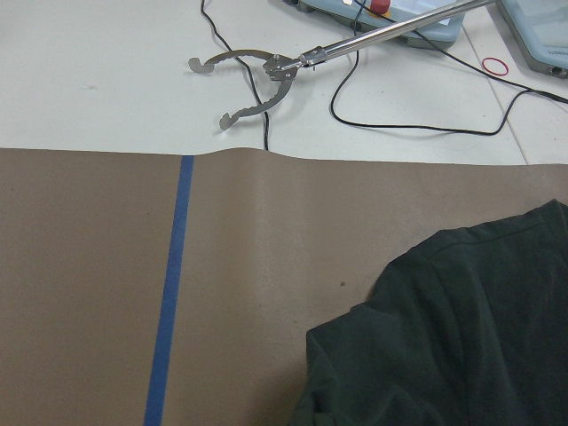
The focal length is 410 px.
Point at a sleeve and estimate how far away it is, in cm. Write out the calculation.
Pixel: (385, 363)
Endpoints: (306, 338), (460, 338)
Span in the image = 460 − 306 = 154 px
True span ≈ 10.2 cm
Depth = focal length × true span ÷ span in the image = 410 × 10.2 ÷ 154 = 27.2 cm
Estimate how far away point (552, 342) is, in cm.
28.3
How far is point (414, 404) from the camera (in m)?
0.251
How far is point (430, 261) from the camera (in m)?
0.302
